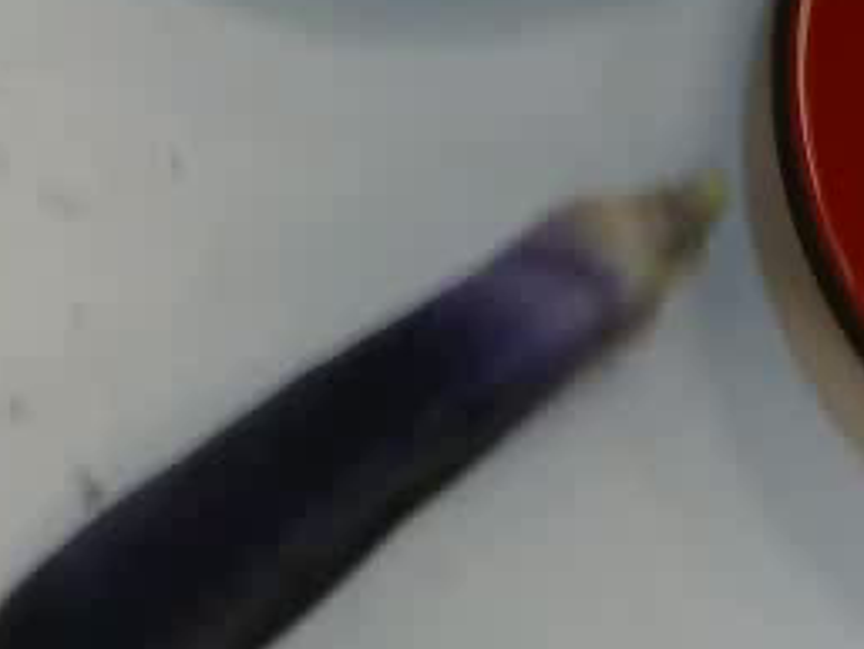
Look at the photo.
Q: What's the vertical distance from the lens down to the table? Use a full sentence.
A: The camera is 43.6 centimeters above the table.
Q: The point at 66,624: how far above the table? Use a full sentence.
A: Relative to the table, the height of the point at 66,624 is 3.8 centimeters.
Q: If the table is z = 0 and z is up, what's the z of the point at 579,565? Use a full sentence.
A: Measured up from the table, the point at 579,565 is at 0.0 centimeters.
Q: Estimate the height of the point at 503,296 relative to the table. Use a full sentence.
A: Measured up from the table, the point at 503,296 is at 3.1 centimeters.
